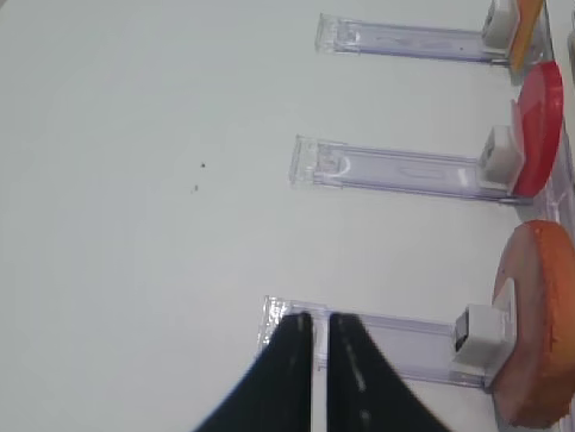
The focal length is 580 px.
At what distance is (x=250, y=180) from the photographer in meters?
0.381

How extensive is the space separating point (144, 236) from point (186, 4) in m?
0.226

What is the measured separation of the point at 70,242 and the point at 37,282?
0.030 metres

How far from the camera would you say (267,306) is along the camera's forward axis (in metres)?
0.332

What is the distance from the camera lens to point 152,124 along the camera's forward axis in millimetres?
413

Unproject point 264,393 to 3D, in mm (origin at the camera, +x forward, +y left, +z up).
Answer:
(84, 3, -25)

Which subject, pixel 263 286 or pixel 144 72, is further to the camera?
pixel 144 72

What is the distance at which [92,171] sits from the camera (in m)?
0.391

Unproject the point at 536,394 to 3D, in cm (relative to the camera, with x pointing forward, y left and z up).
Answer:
(24.2, -10.4, -7.4)

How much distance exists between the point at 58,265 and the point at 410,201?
21.5 cm

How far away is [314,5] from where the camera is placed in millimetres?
480

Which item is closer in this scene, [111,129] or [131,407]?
[131,407]

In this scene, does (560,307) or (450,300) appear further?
(450,300)

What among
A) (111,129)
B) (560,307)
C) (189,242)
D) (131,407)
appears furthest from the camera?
(111,129)

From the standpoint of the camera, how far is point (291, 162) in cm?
38.9

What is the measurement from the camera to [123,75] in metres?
0.441

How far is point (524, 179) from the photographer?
33.9cm

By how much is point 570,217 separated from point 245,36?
10.82 inches

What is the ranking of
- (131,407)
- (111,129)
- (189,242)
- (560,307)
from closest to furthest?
(560,307) → (131,407) → (189,242) → (111,129)

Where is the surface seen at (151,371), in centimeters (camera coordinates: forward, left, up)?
(31.4, 7.1, -8.2)

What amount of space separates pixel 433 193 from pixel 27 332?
25.0cm

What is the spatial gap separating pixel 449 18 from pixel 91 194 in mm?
308

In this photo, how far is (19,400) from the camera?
311 millimetres
